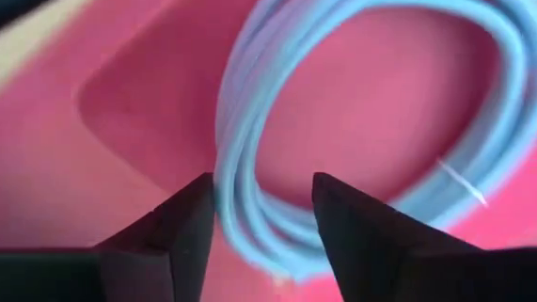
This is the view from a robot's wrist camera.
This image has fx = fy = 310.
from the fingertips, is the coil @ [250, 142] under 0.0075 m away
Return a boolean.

false

